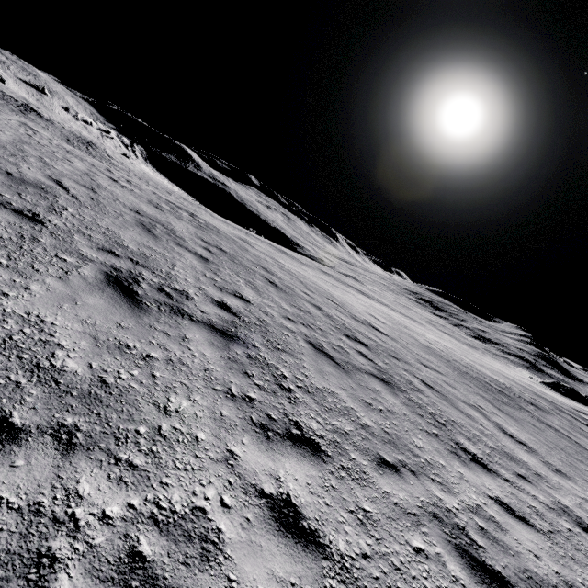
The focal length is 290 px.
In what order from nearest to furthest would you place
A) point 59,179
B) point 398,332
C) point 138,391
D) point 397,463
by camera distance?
point 138,391, point 397,463, point 59,179, point 398,332

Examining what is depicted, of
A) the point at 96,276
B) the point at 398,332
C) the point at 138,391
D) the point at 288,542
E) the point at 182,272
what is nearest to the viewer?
the point at 288,542

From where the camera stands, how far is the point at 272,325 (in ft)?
21.2

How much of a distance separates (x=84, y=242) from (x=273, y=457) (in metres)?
4.99

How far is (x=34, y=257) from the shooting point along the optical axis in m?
4.06

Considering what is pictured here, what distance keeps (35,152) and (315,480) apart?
11.7 metres

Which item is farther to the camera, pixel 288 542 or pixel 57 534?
pixel 288 542

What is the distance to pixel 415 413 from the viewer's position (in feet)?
20.2

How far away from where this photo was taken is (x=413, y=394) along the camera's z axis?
718cm

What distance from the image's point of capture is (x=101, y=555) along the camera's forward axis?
170cm

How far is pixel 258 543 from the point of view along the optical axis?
220 cm

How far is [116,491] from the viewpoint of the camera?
6.71 feet

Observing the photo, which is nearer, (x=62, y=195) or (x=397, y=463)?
(x=397, y=463)

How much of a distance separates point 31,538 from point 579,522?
8068 mm

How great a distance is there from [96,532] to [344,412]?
11.6ft

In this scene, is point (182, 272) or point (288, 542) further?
point (182, 272)

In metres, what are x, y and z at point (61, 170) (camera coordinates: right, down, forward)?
(-6.87, -3.64, 8.67)

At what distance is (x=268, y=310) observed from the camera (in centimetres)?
723

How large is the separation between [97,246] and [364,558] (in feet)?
19.8

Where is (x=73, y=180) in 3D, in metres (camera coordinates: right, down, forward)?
(-6.33, -3.26, 8.45)

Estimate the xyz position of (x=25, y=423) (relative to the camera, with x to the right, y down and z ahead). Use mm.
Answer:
(-1967, 945, 2152)

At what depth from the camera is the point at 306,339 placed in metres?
6.79

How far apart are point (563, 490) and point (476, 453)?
2.58 meters
